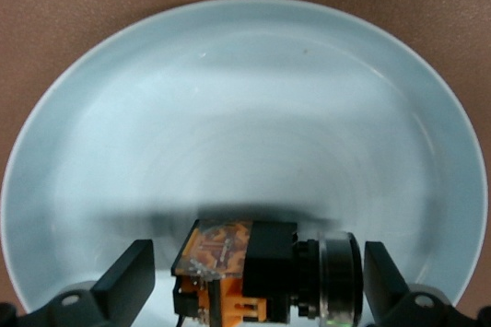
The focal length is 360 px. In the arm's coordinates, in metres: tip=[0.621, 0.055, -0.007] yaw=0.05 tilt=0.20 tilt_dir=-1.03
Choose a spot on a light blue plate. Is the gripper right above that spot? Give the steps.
Light blue plate: pixel (251, 107)
Where the gripper would land: (258, 260)
Gap right in the image ≈ -0.001 m
Gap up in the image ≈ 0.073 m
Image right, in the arm's axes = (cos(yaw), sin(yaw)) = (cos(0.05), sin(0.05)) = (0.999, 0.050)
Image up, in the arm's axes = (-sin(yaw), cos(yaw)) = (-0.050, 0.999)
Move = gap right × image right + gap up × image up = -0.001 × (0.999, 0.050) + 0.073 × (-0.050, 0.999) = (-0.005, 0.073) m
New position = tip + move = (0.621, 0.055) + (-0.005, 0.073) = (0.616, 0.128) m
Distance to move = √((-0.005)² + 0.073²) = 0.073 m
Lined up (within 0.02 m)? 0.073 ≥ 0.02, so no
